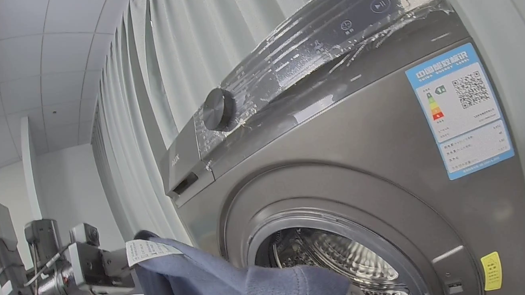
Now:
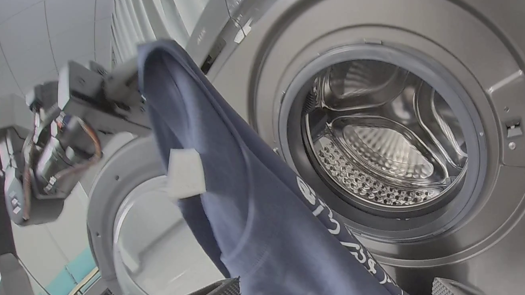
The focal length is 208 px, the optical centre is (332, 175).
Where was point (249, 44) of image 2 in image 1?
[219, 189]
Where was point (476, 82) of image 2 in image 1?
[421, 254]
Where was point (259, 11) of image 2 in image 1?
[227, 163]
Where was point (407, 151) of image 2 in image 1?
[373, 259]
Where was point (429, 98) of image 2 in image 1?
hidden
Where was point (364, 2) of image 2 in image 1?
[321, 180]
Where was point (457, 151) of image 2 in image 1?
hidden
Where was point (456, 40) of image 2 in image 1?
[403, 222]
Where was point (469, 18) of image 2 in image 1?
[415, 206]
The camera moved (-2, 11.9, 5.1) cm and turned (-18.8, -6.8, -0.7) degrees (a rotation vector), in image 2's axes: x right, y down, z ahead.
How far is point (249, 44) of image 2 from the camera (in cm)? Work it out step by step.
In image 1: (219, 189)
Lens distortion: too large to triangulate
Depth by eye ≈ 28.4 cm
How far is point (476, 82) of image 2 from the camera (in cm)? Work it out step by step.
In image 1: (421, 254)
Lens distortion: too large to triangulate
Depth by eye ≈ 18.3 cm
